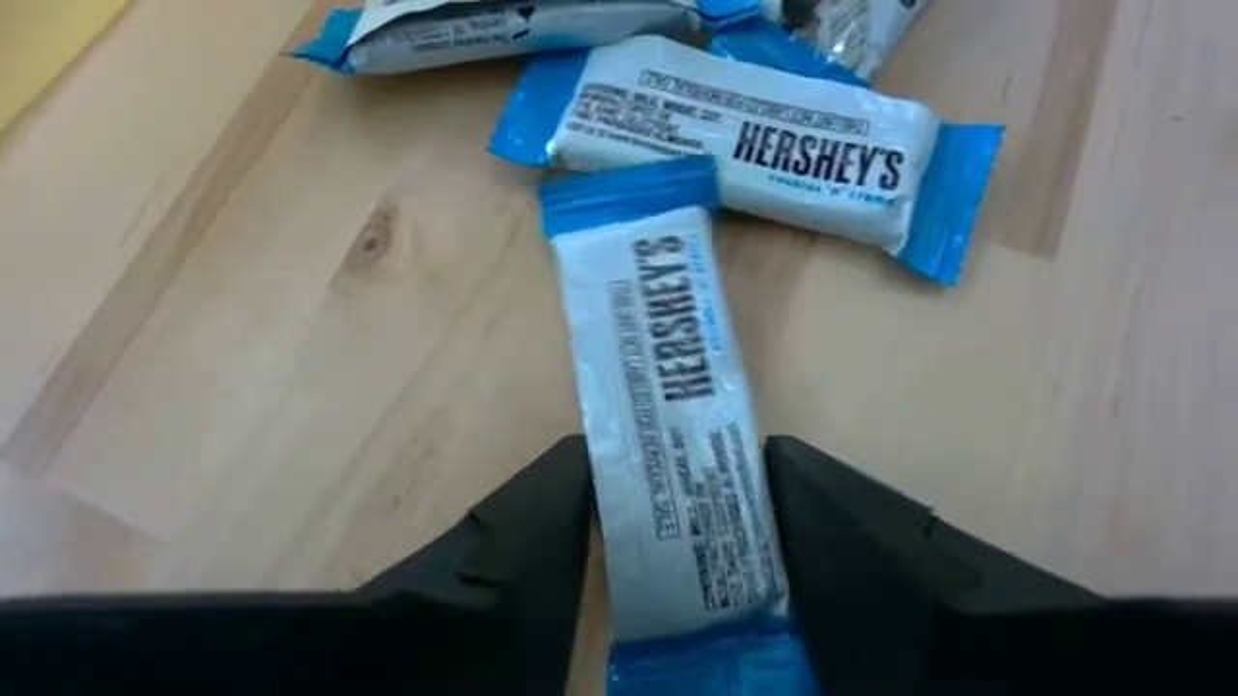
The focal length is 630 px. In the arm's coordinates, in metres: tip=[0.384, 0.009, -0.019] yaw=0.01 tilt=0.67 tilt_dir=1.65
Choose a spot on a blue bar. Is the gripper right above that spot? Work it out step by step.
Blue bar: at (666, 418)
Where the gripper would land: (682, 462)
Error right in the image ≈ -0.003 m
Error up in the image ≈ 0.004 m
Image right, in the arm's axes = (cos(yaw), sin(yaw)) = (cos(0.01), sin(0.01)) = (1.000, 0.010)
Image up, in the arm's axes = (-sin(yaw), cos(yaw)) = (-0.010, 1.000)
Move = error right · image right + error up · image up = -0.003 · (1.000, 0.010) + 0.004 · (-0.010, 1.000) = (-0.003, 0.004) m
Target = tip + move = (0.384, 0.009) + (-0.003, 0.004) = (0.381, 0.013) m
Length of the move = √((-0.003)² + 0.004²) = 0.005 m
Lined up (within 0.02 m)? 0.005 < 0.02, so yes
